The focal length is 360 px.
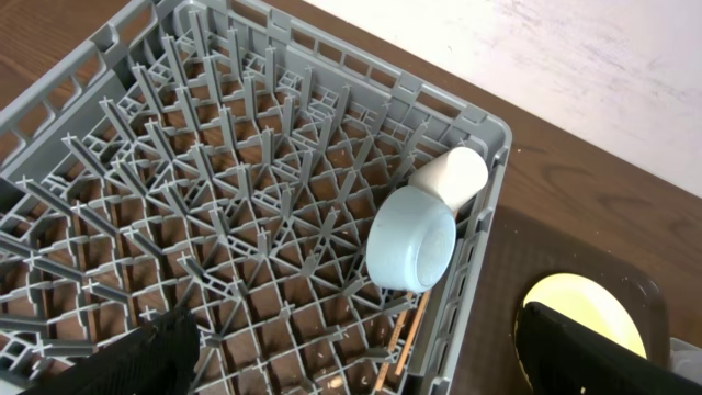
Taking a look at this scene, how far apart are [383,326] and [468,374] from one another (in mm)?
118

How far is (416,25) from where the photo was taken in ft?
1.883

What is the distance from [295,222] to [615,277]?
18.54 inches

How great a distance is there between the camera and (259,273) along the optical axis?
41.6 cm

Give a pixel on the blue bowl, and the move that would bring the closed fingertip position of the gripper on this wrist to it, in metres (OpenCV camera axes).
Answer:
(411,238), offset (0.058, 0.005, 0.252)

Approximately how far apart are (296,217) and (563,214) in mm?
412

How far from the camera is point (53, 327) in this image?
0.359m

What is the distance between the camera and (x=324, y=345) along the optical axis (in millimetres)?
401

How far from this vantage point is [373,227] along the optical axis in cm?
36.1

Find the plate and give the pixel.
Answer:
(580, 313)

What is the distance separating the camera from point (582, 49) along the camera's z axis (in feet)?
1.651

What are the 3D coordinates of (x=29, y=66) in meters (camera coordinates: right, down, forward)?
(-0.432, -0.176, 0.470)

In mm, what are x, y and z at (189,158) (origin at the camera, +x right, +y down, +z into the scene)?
(-208, -50, 449)

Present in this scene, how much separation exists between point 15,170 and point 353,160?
37.3cm

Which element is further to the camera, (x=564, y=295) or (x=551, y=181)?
(x=551, y=181)

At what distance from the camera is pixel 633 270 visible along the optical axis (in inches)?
20.55

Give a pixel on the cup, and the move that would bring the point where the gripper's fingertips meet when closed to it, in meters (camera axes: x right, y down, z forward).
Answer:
[452, 175], offset (0.116, -0.061, 0.318)

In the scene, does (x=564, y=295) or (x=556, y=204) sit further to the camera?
(x=556, y=204)

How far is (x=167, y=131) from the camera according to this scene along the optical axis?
0.461 m
